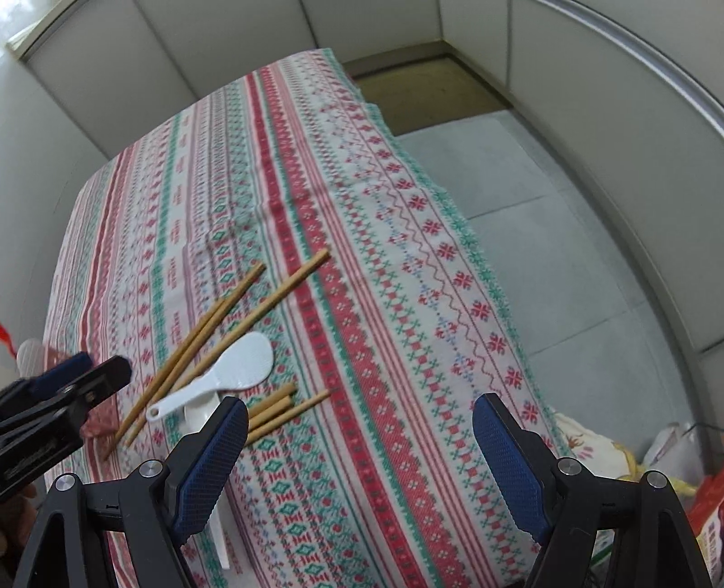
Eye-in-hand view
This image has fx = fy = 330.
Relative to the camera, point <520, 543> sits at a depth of 0.176 m.
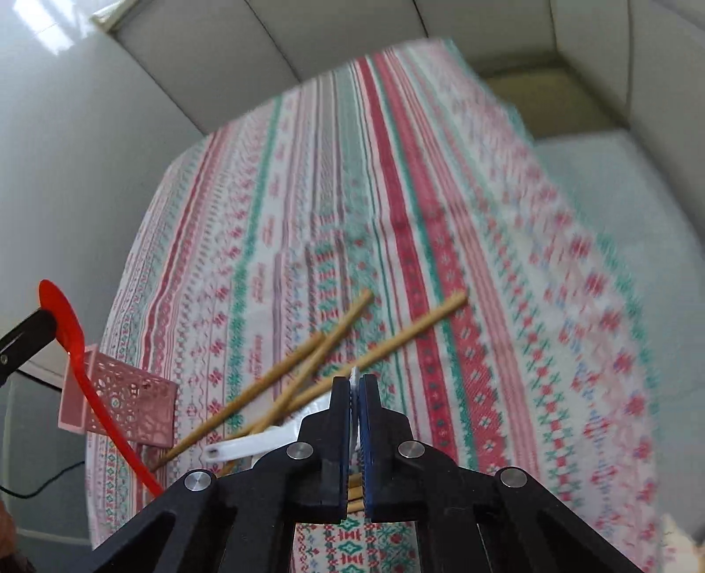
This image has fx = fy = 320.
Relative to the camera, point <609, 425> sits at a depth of 0.140 m.
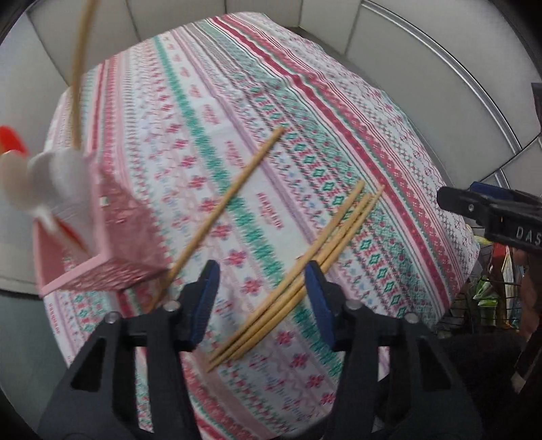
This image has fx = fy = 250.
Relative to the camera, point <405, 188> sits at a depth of 0.250 m.
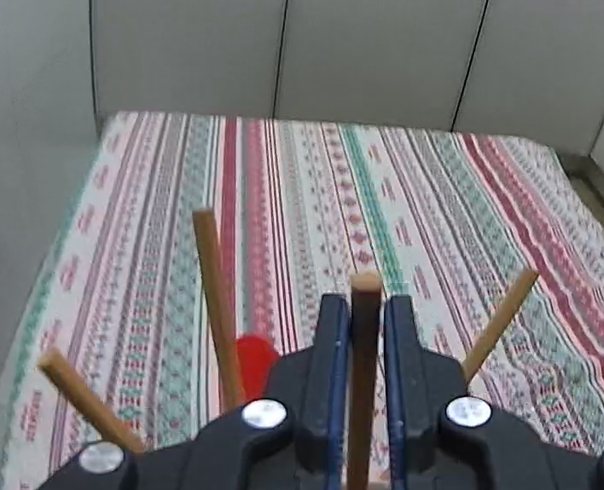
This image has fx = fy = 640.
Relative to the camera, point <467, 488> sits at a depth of 0.065 m.
